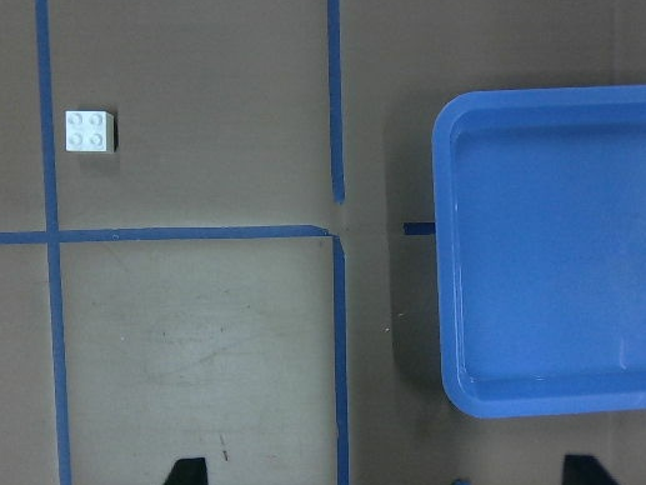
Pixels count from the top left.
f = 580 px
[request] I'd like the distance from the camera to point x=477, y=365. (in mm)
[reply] Somewhere near 501 mm.
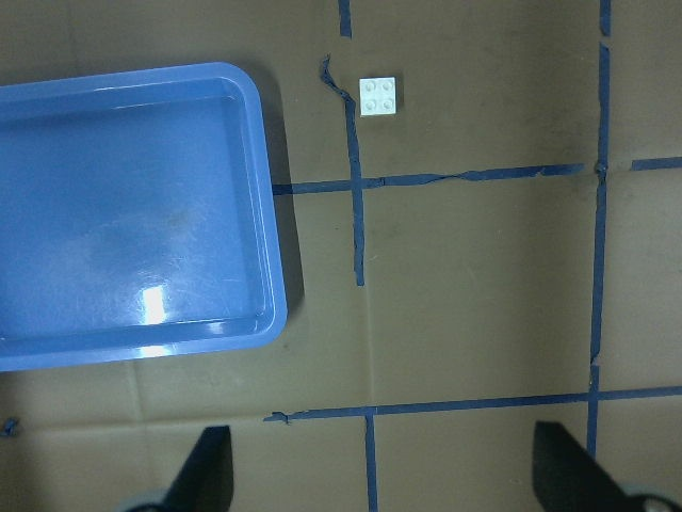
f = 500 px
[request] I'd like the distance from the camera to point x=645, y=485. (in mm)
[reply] Somewhere near 546 mm.
